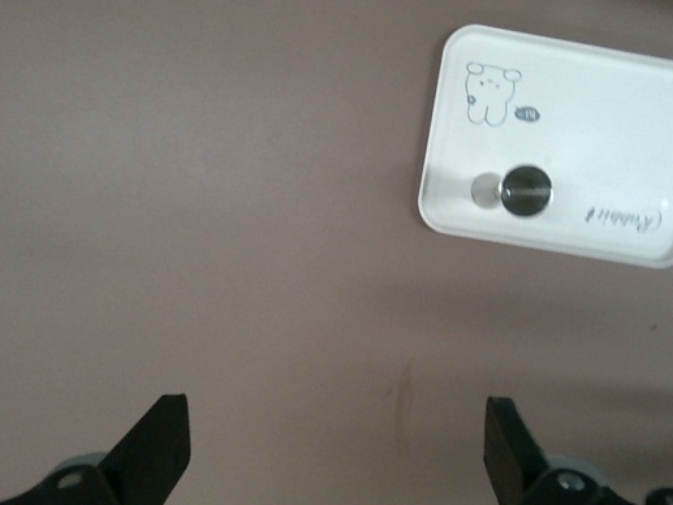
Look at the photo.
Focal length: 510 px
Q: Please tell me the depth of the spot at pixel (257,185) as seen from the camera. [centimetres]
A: 55.1 centimetres
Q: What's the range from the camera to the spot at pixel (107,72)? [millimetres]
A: 539 millimetres
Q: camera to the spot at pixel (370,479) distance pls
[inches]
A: 23.3 inches
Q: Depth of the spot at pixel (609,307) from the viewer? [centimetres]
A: 55.8 centimetres
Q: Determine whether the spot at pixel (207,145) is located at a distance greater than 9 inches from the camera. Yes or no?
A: yes
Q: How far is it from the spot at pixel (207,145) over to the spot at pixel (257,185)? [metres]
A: 0.068 metres
